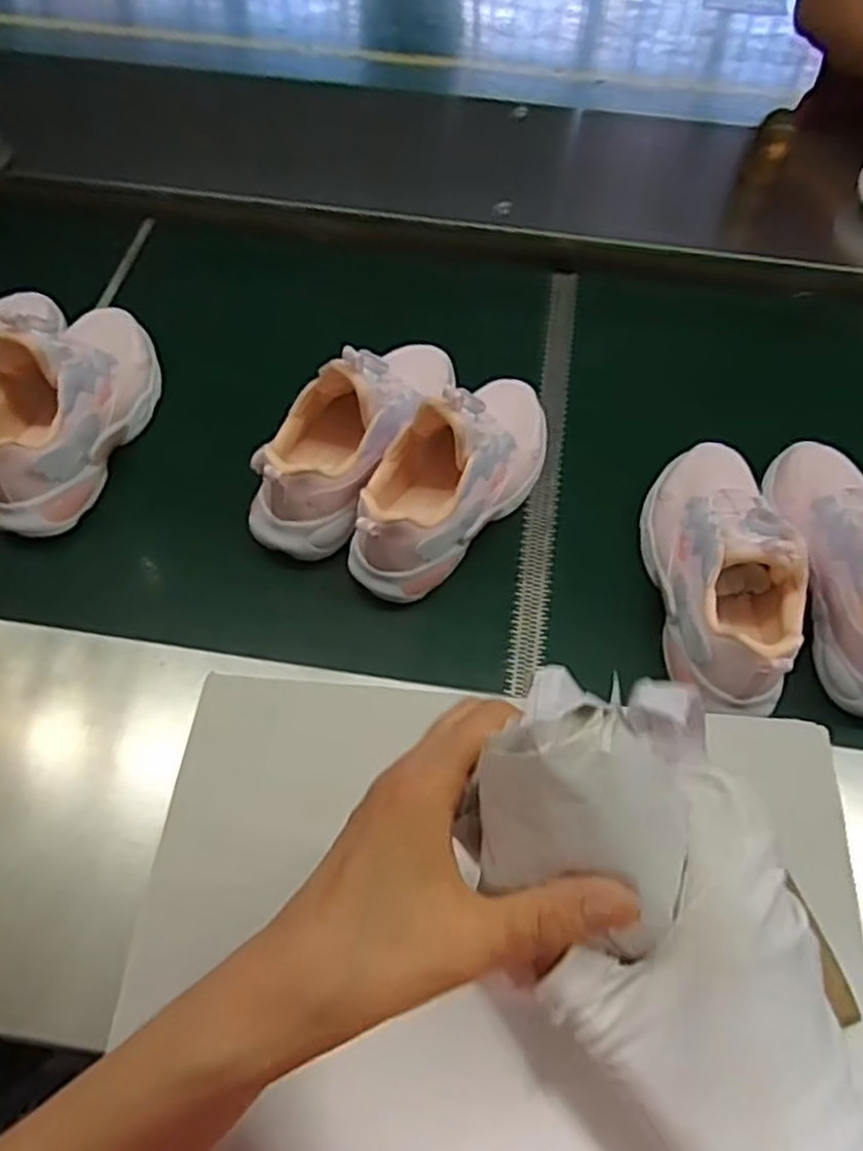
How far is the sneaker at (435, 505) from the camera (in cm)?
58.7
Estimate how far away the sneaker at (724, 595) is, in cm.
55.1
